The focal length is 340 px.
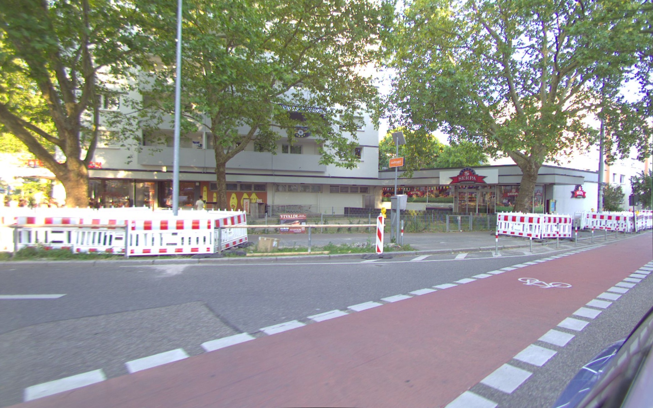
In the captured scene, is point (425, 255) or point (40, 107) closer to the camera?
point (425, 255)

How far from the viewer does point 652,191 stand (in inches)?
1811

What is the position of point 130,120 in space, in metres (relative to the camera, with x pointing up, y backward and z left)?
(5.88, -26.01, 14.80)

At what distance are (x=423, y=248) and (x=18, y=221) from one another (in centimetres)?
1131

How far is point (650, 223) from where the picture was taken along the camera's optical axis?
77.2 ft

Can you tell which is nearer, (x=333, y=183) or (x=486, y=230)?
(x=486, y=230)

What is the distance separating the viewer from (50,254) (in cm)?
848

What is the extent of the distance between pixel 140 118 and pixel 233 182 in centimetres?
832

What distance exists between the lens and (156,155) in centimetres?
2617

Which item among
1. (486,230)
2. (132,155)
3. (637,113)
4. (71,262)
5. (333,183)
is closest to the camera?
(71,262)

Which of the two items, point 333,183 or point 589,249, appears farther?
point 333,183

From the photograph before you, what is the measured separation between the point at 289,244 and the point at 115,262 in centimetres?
498

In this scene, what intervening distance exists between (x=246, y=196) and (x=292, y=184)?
13.9 feet

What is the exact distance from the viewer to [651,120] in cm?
2319

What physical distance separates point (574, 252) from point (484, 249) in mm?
2876

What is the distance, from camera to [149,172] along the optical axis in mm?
24773

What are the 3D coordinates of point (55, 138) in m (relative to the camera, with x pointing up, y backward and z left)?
(2.66, -15.13, 11.94)

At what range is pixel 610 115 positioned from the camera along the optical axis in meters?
22.8

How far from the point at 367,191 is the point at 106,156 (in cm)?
2190

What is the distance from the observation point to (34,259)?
802 cm

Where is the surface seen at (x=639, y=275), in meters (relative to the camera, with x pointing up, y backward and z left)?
(-1.57, -7.26, -6.83)

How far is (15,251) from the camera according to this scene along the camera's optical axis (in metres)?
8.38

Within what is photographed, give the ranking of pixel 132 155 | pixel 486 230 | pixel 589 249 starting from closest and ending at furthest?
1. pixel 589 249
2. pixel 486 230
3. pixel 132 155
